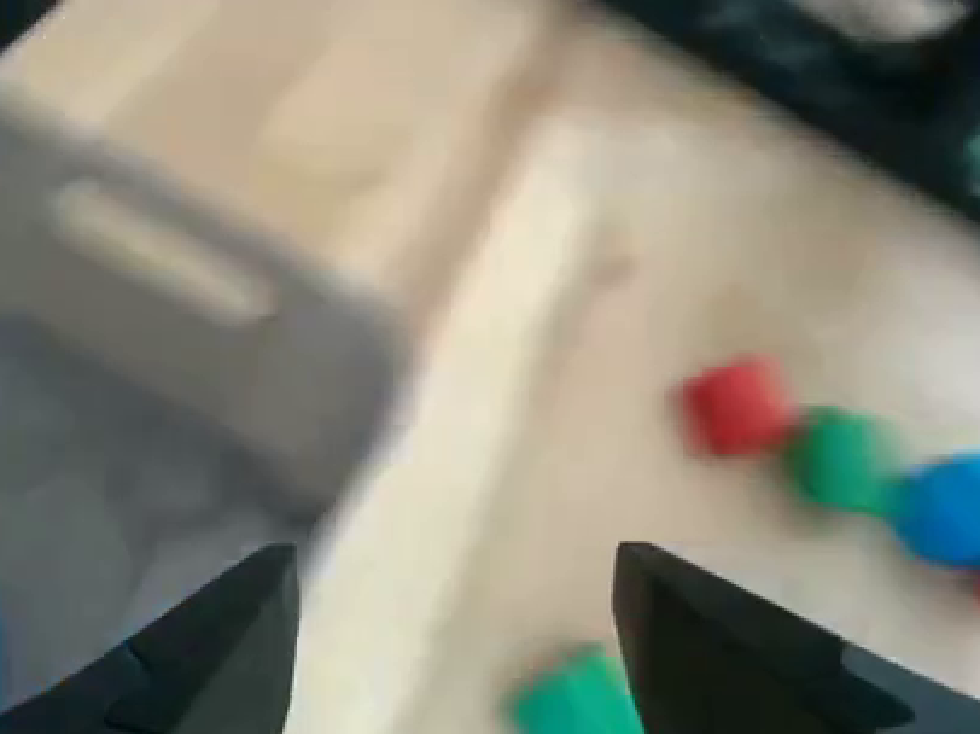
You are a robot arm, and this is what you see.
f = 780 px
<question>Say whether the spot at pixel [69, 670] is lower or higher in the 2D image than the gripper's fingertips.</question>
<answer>lower</answer>
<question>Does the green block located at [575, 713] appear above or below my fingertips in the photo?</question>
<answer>below</answer>
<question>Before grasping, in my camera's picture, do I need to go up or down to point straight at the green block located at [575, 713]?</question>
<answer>down</answer>
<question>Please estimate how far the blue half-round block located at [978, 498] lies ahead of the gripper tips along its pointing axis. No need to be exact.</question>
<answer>16 cm</answer>
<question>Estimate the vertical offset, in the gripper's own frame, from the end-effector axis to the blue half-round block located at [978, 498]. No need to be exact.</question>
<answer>down by 7 cm</answer>
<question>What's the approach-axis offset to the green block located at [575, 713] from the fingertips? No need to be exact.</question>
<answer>8 cm</answer>
